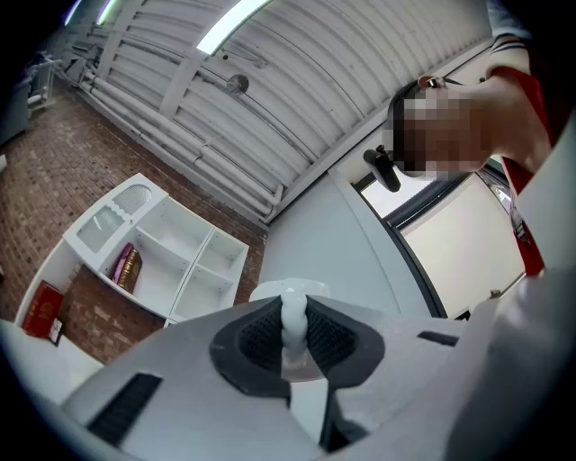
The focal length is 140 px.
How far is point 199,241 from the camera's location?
3.344 ft

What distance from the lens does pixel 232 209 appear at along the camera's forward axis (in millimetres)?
1630

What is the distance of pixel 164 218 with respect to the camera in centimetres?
86.1

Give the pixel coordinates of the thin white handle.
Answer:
[293,323]

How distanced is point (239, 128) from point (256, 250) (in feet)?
4.795

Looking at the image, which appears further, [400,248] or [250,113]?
[250,113]

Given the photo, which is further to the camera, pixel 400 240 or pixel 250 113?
pixel 250 113

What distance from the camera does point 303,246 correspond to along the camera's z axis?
109.3 cm

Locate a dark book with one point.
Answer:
[127, 267]

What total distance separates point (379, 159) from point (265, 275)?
50.39 inches

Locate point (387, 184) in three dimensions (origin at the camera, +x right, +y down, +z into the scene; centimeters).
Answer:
(18.8, -8.8, 22.0)

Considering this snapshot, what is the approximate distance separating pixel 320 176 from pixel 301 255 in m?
1.106

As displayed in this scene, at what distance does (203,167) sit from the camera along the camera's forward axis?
4.022ft

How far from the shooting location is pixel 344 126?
4.214 feet

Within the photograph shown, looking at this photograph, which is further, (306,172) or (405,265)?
(306,172)

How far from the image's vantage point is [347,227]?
0.838 metres

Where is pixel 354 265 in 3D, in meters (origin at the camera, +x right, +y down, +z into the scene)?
(0.339, 0.184, 0.655)

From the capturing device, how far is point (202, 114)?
1.158 meters

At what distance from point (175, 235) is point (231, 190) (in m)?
0.749
